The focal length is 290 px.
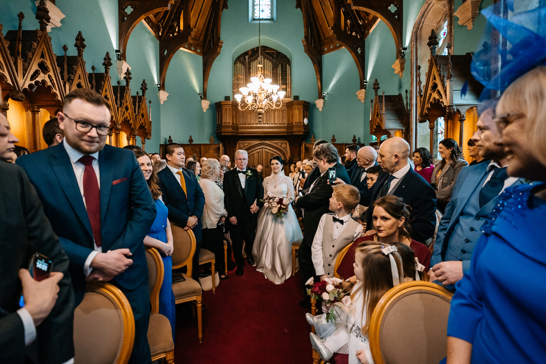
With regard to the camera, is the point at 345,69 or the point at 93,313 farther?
the point at 345,69

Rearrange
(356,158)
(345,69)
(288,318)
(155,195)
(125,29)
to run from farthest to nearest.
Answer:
(345,69) > (125,29) > (356,158) > (288,318) > (155,195)

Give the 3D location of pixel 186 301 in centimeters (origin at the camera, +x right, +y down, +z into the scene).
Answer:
(-82, 114, 278)

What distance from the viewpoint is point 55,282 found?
2.84ft

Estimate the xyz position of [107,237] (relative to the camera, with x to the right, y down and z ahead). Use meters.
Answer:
(-0.83, 0.28, 1.46)

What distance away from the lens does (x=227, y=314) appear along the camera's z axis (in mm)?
3203

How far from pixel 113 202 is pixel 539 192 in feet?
5.45

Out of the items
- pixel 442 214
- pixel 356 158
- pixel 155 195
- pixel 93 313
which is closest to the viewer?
pixel 93 313

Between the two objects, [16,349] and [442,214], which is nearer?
[16,349]

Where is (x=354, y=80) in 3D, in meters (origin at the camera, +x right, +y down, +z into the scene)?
(3.24, -4.03, 11.56)

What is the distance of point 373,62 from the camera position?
32.5 ft

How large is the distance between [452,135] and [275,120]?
7877 millimetres

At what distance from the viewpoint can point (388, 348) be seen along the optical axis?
1270 mm

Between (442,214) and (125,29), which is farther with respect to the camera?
(125,29)

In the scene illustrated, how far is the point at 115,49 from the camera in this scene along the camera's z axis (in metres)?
7.55

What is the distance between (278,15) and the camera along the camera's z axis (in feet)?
41.3

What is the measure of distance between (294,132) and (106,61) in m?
8.01

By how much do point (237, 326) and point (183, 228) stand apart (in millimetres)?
1141

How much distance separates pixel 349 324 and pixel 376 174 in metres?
2.11

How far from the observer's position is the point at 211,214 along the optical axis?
3.98 metres

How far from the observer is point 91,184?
145 cm

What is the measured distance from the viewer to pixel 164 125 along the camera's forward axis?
1128 cm

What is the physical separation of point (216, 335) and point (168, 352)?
3.53ft
